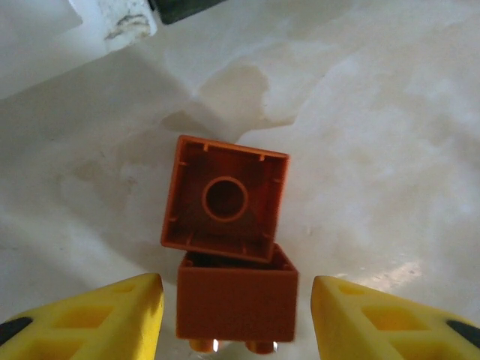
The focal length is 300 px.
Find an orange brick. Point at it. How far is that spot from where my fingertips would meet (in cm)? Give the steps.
Where the fingertips would meet: at (237, 290), depth ~ 9.4 cm
Orange brick: at (236, 288), depth ~ 7.6 cm
Forward = object depth - fingertip depth = 7.6 - 9.4 = -1.8 cm
Right of the fingertips ~ 0.0 cm
Down from the fingertips ~ -0.7 cm
Distance = sqrt(forward**2 + right**2 + down**2) = sqrt((-1.8)**2 + 0.0**2 + (-0.7)**2) = 1.9 cm
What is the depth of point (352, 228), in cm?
10.8
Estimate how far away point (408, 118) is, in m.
0.108
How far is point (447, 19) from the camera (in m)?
0.107
